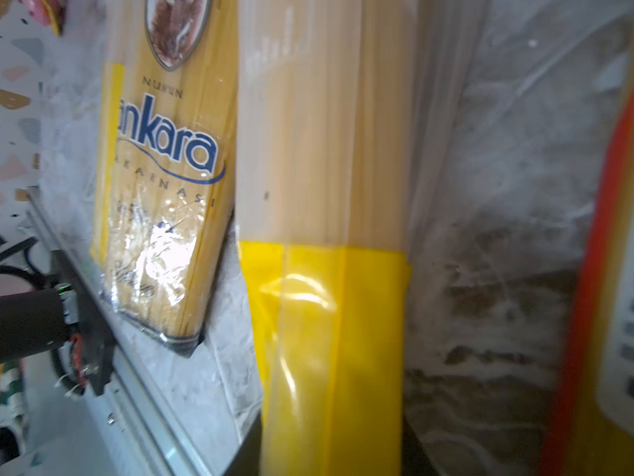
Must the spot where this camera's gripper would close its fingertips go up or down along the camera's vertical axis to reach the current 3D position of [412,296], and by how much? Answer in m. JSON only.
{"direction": "up", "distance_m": 0.030}

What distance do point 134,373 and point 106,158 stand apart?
17.7 cm

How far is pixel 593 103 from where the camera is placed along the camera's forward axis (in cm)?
6.6

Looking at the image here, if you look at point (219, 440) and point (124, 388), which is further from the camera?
point (124, 388)

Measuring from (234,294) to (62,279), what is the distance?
317 millimetres

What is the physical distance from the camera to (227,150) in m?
0.135

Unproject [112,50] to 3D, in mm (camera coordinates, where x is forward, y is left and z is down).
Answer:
(173, 128, -110)

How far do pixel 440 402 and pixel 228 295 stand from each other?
122 mm

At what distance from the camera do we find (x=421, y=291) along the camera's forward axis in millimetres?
94

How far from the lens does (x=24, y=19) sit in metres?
0.415

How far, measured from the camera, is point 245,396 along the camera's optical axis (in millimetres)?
157

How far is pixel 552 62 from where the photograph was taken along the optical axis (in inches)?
2.78

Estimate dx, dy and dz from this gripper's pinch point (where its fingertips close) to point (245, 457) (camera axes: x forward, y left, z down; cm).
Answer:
(-4.0, 1.7, -0.8)

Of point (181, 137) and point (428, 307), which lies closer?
point (428, 307)

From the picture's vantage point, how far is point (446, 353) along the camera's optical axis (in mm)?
90

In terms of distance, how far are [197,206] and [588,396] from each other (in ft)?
0.513

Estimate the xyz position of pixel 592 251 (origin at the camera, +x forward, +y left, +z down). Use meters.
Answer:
(0.062, -0.067, 0.003)

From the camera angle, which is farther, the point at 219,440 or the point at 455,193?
the point at 219,440

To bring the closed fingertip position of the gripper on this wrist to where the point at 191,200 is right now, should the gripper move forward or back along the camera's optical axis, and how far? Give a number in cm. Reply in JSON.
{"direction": "forward", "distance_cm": 4.6}

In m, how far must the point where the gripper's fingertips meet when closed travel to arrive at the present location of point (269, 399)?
0.050

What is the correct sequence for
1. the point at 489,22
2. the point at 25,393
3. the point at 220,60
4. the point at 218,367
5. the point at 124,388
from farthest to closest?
the point at 25,393, the point at 124,388, the point at 218,367, the point at 220,60, the point at 489,22

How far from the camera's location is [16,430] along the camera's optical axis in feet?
2.044

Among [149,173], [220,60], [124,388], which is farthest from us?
[124,388]

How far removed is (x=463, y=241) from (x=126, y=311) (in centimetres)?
18.7

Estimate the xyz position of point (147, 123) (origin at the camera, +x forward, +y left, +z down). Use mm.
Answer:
(142, 87, -56)

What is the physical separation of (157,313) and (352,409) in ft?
0.497

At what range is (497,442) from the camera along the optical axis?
8.2cm
